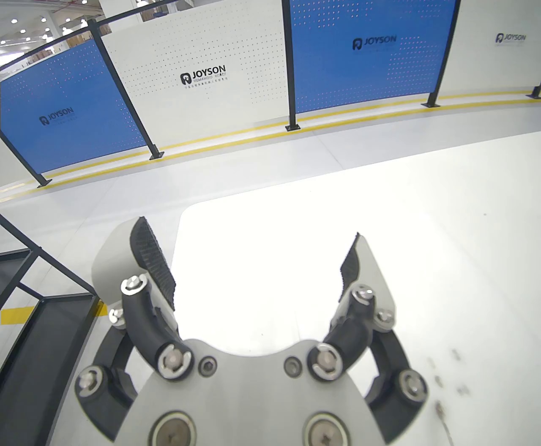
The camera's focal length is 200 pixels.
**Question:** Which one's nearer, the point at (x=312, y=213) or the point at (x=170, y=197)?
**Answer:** The point at (x=312, y=213).

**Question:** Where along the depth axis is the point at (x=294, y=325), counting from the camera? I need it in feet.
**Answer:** 0.6ft.

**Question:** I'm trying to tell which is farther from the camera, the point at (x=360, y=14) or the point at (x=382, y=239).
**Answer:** The point at (x=360, y=14).

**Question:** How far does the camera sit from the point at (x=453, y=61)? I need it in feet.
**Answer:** 5.5ft.

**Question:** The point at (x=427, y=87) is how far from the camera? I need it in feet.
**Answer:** 6.0ft.

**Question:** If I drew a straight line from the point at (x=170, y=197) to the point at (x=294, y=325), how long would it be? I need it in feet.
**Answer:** 5.2ft.

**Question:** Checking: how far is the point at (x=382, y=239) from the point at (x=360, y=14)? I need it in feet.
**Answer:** 7.0ft.

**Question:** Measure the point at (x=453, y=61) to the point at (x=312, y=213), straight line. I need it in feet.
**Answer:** 8.9ft.

